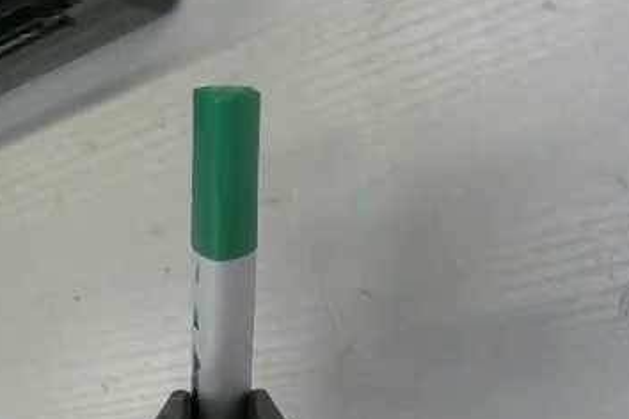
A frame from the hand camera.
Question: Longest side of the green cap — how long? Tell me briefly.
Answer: That's around 1.2 inches.

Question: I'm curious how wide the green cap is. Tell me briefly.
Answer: 0.5 inches, roughly.

